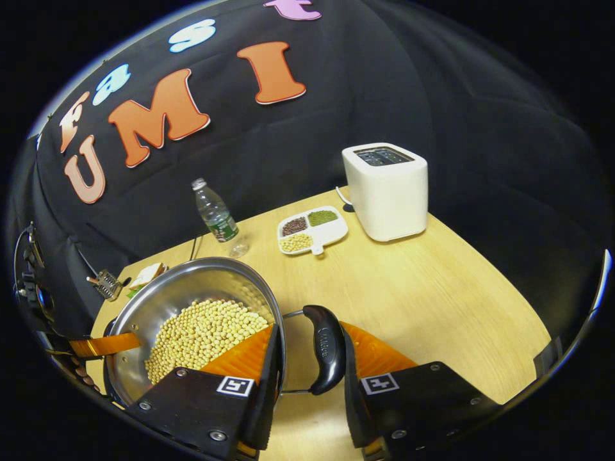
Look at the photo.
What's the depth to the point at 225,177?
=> 632 mm, roughly.
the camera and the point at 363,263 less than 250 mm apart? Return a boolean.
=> False
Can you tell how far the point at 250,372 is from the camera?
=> The depth is 76 mm.
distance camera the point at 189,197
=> I'd say 635 mm.
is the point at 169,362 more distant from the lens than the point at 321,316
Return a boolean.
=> True
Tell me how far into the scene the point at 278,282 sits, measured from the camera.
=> 373 mm from the camera.
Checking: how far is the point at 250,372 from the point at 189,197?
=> Straight line: 713 mm.
